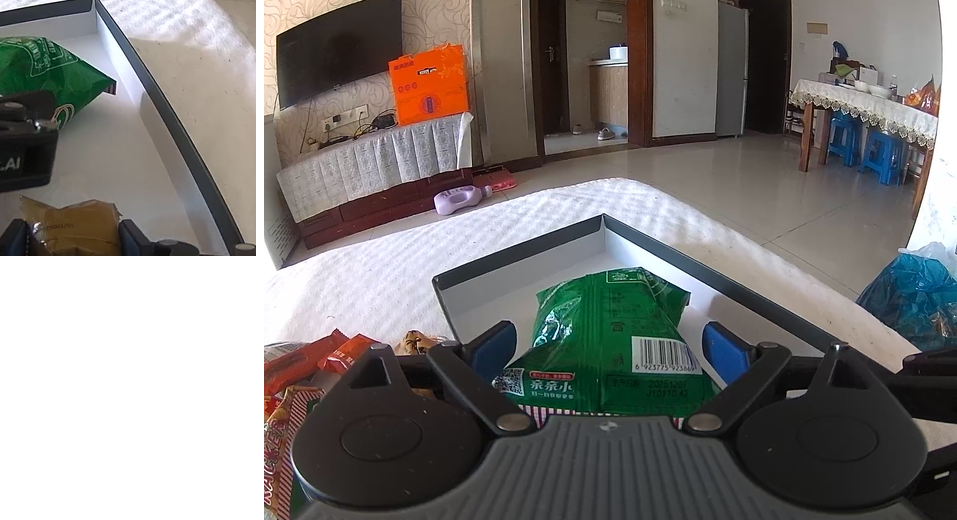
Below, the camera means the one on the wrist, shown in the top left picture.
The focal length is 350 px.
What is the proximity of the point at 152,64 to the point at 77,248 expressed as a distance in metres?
0.23

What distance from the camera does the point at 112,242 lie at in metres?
0.11

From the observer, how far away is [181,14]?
388mm

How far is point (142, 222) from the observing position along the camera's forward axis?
19.3 centimetres

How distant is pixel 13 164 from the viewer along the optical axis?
112 millimetres

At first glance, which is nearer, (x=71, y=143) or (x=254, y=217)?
(x=254, y=217)

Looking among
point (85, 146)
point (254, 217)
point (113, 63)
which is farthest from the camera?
point (113, 63)

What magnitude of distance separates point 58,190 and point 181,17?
261 mm

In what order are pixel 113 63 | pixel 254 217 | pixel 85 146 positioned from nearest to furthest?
pixel 254 217 → pixel 85 146 → pixel 113 63

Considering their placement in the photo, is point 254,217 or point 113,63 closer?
point 254,217

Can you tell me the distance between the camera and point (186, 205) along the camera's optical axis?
197mm

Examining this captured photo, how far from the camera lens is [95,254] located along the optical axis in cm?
10.4

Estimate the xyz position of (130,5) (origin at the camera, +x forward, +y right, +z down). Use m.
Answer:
(0.409, 0.006, -0.148)

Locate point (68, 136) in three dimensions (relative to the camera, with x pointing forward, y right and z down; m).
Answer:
(0.241, -0.041, 0.006)

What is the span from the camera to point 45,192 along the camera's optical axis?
0.672ft

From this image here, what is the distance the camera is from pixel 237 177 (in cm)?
21.9

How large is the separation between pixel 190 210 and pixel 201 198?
0.059ft

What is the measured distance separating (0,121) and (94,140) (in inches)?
4.83

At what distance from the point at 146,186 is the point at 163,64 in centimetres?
13.9

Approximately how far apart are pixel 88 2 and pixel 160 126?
0.17 meters

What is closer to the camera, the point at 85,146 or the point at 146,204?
the point at 146,204

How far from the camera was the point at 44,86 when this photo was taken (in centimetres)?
21.1

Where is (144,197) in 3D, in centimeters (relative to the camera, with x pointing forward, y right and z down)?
(20.6, 1.1, 4.1)
